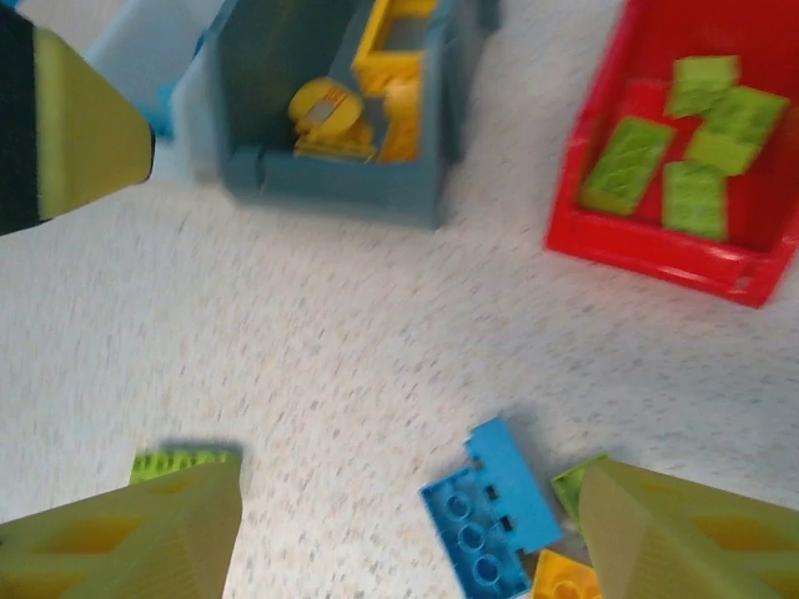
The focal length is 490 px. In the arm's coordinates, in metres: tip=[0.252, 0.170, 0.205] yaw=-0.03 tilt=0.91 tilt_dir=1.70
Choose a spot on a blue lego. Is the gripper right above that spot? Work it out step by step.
Blue lego: at (488, 523)
Where the gripper would land: (476, 515)
Offset right in the picture ≈ 0.006 m
Offset up in the picture ≈ -0.004 m
Picture right, in the arm's axes = (cos(yaw), sin(yaw)) = (cos(-0.03), sin(-0.03)) = (1.000, -0.030)
Picture up, in the arm's axes = (-sin(yaw), cos(yaw)) = (0.030, 1.000)
Move = offset right × picture right + offset up × picture up = 0.006 × (1.000, -0.030) + (-0.004) × (0.030, 1.000) = (0.006, -0.004) m
New position = tip + move = (0.252, 0.170) + (0.006, -0.004) = (0.258, 0.166) m
Distance to move = √(0.006² + (-0.004)²) = 0.007 m
Lined up (within 0.02 m)? 0.007 < 0.02, so yes
